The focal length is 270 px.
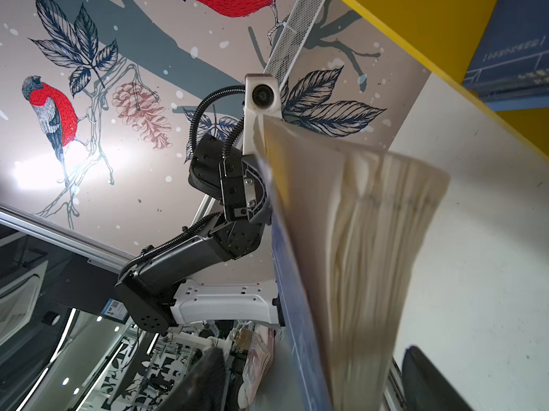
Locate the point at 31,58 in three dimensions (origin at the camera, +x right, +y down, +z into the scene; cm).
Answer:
(-56.0, -32.4, 72.2)

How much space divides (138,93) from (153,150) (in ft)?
0.442

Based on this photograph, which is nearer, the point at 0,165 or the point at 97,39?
the point at 97,39

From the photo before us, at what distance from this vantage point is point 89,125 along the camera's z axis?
0.758m

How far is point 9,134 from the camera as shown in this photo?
765 millimetres

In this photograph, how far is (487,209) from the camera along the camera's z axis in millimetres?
318

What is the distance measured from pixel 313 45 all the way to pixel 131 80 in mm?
468

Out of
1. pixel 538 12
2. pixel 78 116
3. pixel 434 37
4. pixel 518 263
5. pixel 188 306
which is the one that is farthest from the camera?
pixel 78 116

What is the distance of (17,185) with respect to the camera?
2.612 feet

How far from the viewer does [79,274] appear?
927 millimetres

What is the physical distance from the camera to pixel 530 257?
24.5 cm

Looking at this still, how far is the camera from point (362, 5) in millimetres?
191

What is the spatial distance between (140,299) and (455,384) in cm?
46.3

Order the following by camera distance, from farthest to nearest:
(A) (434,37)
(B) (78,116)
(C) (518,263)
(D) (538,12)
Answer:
(B) (78,116) → (C) (518,263) → (A) (434,37) → (D) (538,12)

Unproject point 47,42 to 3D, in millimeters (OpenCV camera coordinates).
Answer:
(-519, -358, 712)

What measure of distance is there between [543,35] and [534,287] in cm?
22.0

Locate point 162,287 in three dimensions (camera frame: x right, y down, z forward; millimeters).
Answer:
(-181, 128, 478)

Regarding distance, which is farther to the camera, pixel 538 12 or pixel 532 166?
pixel 532 166

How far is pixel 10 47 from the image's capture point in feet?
2.351

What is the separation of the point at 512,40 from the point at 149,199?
32.33 inches

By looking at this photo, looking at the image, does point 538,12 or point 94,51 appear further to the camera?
point 94,51

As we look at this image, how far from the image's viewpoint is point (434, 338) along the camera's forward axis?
0.318 m

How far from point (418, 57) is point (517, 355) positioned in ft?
0.907
